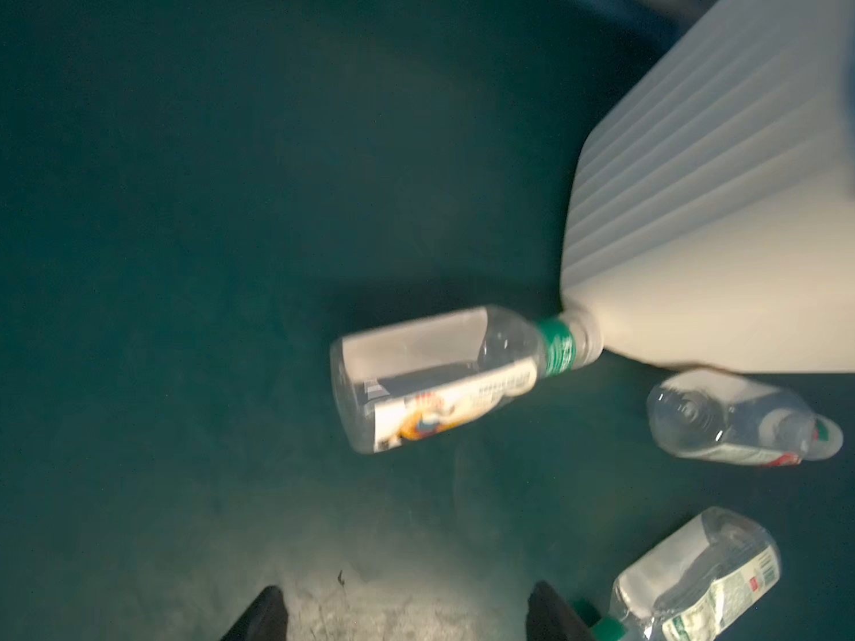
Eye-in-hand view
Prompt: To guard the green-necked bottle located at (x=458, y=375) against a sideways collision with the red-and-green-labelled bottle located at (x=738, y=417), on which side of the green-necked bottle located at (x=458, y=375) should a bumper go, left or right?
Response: right

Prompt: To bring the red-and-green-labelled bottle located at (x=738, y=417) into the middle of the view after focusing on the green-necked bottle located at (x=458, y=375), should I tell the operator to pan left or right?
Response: right

